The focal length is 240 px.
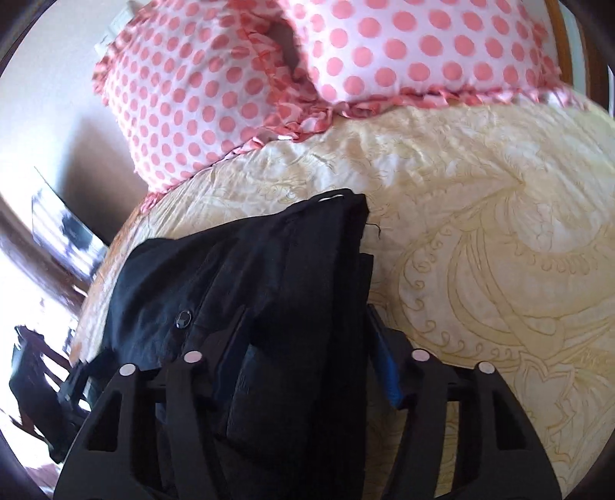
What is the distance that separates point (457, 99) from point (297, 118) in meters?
0.214

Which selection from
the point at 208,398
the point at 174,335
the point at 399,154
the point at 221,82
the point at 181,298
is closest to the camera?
the point at 208,398

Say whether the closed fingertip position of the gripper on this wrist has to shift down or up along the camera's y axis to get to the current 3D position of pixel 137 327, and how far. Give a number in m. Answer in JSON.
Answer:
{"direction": "down", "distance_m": 0.035}

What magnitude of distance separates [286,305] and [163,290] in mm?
132

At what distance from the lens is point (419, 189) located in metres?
0.154

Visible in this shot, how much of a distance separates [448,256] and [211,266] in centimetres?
15.2

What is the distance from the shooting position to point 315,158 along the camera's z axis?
0.782ft

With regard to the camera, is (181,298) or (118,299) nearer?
(181,298)

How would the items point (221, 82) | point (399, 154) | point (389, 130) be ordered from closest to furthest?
point (399, 154) → point (389, 130) → point (221, 82)

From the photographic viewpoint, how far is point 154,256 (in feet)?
0.675

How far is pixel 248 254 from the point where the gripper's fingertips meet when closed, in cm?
5.2

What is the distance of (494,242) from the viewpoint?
0.106m

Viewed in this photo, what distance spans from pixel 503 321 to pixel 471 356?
2.4cm

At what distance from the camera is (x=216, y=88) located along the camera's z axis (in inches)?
11.36

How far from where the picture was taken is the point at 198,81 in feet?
0.925

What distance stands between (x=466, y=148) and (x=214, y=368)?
8.94 inches

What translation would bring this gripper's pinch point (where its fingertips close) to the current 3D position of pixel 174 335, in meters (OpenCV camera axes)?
(-0.091, 0.021, 0.008)

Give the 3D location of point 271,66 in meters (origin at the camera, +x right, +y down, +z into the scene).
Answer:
(-0.055, -0.290, 0.289)

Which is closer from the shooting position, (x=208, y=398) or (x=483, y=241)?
(x=208, y=398)

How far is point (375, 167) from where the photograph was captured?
0.187m

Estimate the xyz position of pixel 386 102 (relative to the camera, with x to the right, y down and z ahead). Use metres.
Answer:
(0.100, -0.186, 0.245)

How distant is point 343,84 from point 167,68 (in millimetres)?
309

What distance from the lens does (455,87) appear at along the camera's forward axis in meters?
0.194

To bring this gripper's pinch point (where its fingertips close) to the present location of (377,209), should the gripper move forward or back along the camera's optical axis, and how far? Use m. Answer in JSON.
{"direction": "forward", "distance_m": 0.031}

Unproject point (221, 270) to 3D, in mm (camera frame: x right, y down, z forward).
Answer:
(-53, 12, 143)

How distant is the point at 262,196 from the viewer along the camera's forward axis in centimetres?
24.2

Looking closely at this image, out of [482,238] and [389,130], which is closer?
[482,238]
